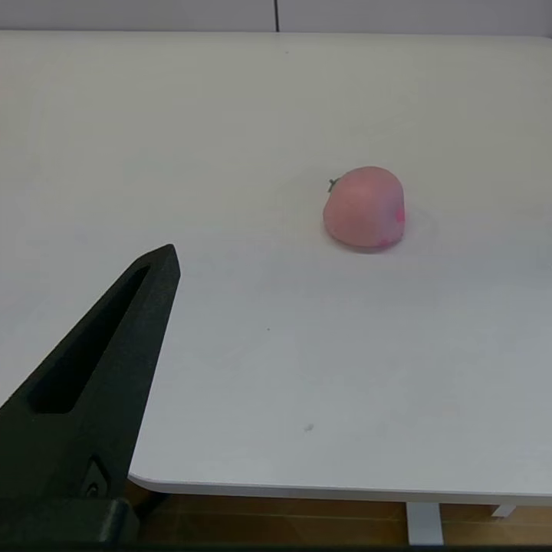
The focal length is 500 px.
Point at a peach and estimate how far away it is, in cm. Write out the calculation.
Pixel: (365, 207)
Edges: (364, 166), (364, 251)
Apparent size = 251 - 166 = 85 px
Actual size: about 6.0 cm
Depth = focal length * actual size / apparent size = 500 * 6.0 / 85 = 35.3 cm
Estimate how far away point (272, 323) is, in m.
0.32
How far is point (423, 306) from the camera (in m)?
0.33
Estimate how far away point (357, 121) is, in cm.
48.3
